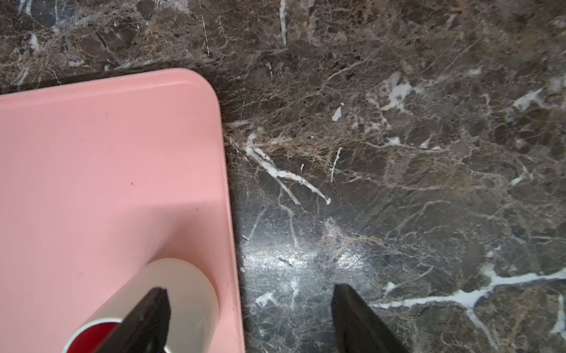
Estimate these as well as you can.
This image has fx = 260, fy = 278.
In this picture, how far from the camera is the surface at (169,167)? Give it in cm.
21.4 centimetres
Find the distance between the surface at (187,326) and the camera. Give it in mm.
172 millimetres
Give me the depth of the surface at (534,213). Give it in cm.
22.1 centimetres
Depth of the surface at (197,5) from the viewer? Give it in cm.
19.8 centimetres
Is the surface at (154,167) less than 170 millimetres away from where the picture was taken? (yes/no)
no
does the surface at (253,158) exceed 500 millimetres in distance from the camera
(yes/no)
no
